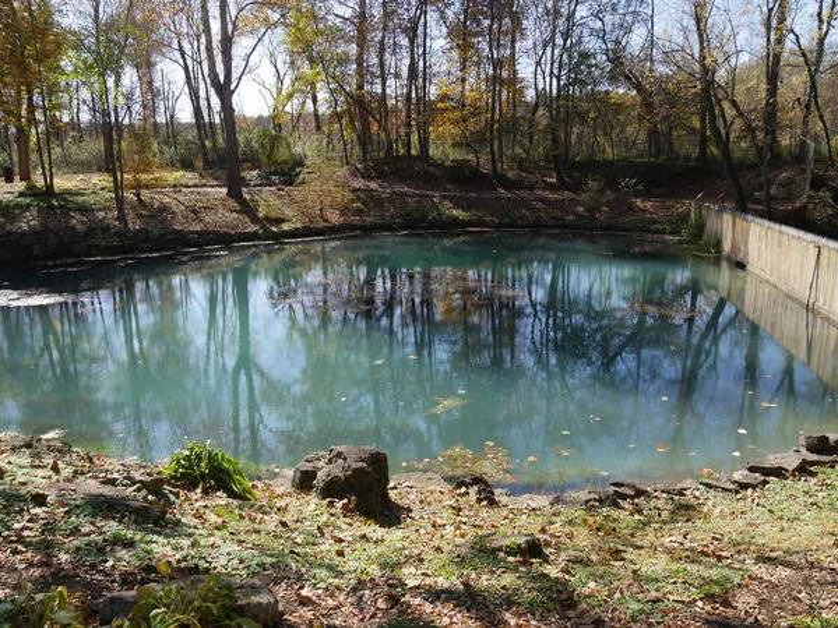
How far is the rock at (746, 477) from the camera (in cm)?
730.5
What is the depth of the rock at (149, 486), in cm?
587.9
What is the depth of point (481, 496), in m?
7.199
